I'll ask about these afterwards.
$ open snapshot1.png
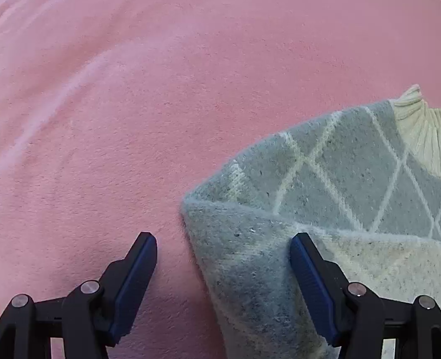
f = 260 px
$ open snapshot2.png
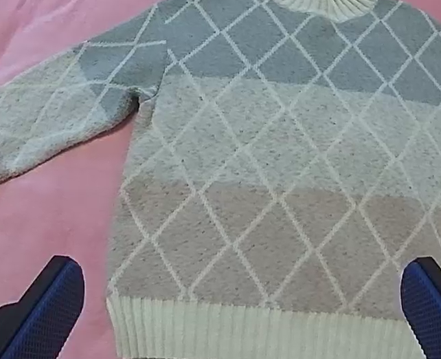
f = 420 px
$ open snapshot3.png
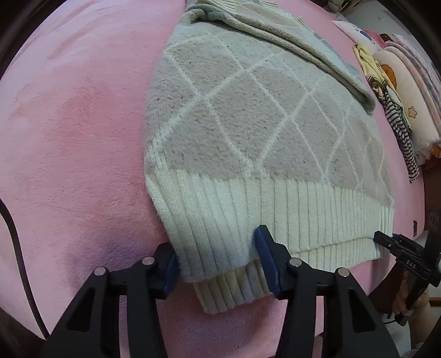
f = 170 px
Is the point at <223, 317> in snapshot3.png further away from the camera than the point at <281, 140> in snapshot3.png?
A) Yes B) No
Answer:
B
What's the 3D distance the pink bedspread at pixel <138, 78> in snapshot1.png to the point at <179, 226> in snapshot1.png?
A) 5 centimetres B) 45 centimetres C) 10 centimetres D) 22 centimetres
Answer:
C
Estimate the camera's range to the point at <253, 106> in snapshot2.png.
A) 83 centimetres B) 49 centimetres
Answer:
B
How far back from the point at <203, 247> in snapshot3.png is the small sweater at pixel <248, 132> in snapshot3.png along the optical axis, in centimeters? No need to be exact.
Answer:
3 centimetres
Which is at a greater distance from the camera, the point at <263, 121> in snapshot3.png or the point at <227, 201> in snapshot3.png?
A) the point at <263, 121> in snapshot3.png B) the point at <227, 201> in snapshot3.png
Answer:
A
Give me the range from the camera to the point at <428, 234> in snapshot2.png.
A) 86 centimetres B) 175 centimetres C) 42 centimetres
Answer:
C
